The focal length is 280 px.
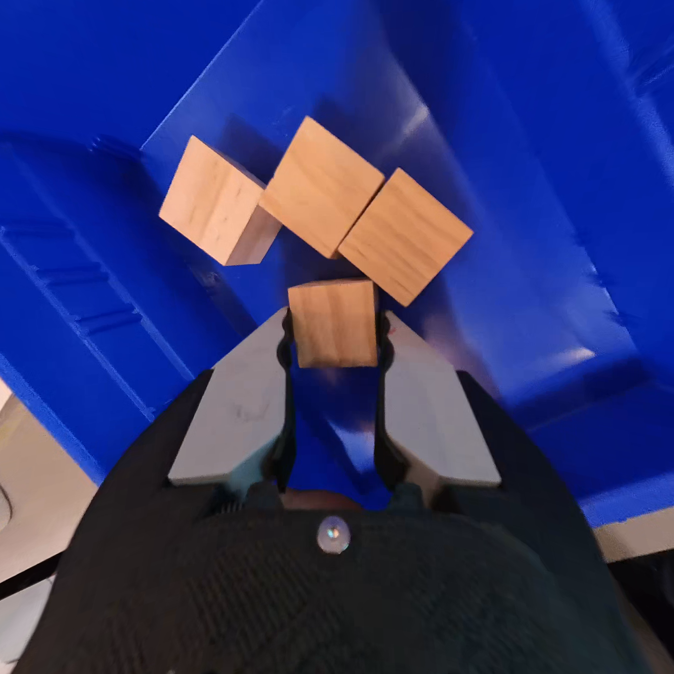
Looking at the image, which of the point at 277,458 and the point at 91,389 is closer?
the point at 277,458

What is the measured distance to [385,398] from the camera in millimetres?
82

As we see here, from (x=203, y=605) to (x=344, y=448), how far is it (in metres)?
0.158

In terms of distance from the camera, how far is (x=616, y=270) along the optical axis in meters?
0.125

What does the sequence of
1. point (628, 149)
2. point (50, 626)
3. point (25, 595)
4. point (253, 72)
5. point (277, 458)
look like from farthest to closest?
point (25, 595), point (253, 72), point (628, 149), point (277, 458), point (50, 626)

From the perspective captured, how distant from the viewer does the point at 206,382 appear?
0.088m

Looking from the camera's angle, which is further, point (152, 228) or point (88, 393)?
point (152, 228)

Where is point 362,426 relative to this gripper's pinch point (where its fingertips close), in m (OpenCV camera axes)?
(0.017, 0.074, 0.034)

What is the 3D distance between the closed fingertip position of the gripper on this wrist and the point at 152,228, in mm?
121

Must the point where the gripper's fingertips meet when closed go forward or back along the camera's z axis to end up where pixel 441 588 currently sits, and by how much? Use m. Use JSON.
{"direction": "back", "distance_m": 0.109}

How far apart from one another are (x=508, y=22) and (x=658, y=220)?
0.294ft

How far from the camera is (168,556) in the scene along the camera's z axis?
4.7 centimetres

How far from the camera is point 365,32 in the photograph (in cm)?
13.0

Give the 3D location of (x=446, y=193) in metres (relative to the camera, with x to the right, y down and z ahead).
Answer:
(0.055, -0.071, 0.141)

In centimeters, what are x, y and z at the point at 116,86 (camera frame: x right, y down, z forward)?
(-10.2, -11.5, 13.0)

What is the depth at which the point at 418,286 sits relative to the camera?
0.117m

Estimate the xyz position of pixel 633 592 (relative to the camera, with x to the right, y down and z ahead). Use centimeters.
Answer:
(37.9, 32.7, 36.1)

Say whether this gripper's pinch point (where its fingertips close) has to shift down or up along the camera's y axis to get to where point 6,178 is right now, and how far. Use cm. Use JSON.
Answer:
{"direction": "up", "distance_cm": 5.1}

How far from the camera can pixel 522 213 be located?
0.449 feet

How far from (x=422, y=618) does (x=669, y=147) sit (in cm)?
13.5

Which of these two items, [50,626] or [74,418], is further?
[74,418]

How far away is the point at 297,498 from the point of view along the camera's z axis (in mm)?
101

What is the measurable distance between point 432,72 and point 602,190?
3.51 inches

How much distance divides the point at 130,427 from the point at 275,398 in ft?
0.238

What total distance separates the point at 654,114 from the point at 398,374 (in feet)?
0.344

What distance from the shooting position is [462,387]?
0.284 feet

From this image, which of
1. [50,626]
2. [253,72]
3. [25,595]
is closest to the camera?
[50,626]
